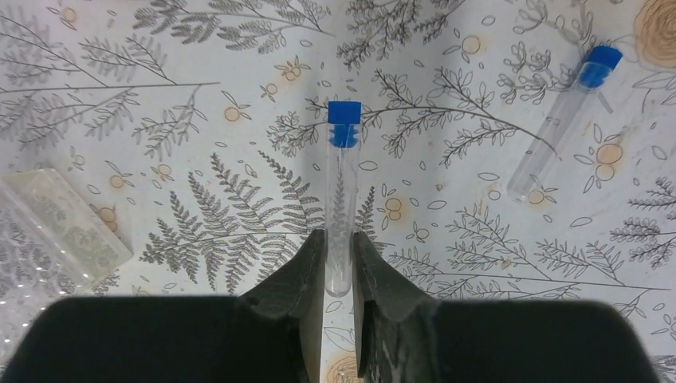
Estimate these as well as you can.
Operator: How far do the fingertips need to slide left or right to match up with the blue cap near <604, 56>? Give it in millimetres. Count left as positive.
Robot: -131
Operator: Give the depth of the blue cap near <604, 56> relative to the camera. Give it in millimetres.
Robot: 168
